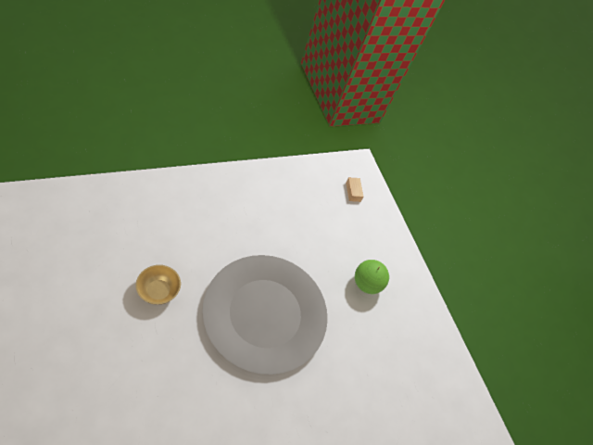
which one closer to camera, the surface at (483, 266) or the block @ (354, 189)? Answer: block @ (354, 189)
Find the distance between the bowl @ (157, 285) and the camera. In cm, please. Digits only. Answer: 96
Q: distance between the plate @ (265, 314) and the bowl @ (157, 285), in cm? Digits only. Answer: 23
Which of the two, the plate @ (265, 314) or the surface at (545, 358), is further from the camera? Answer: surface at (545, 358)
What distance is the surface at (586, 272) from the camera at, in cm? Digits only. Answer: 239
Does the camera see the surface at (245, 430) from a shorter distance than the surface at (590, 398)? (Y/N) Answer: Y
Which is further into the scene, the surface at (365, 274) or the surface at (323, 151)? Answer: surface at (323, 151)
